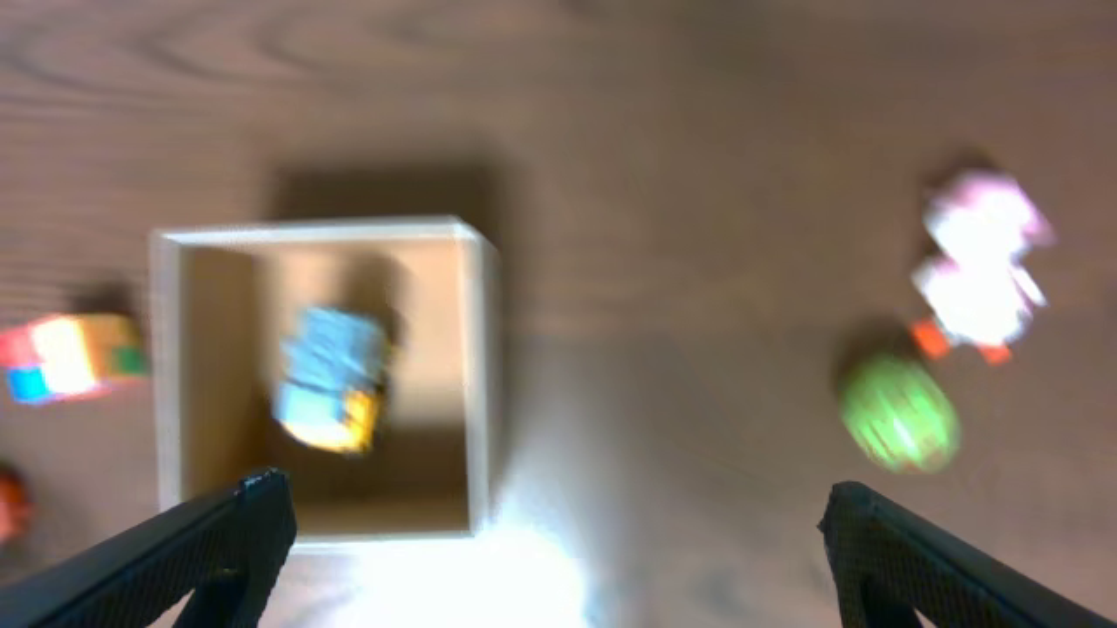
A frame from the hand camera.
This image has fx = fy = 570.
teleop here, will the green ball at <897, 410> fit between the pads at 140 millimetres open? (yes/no) Yes.
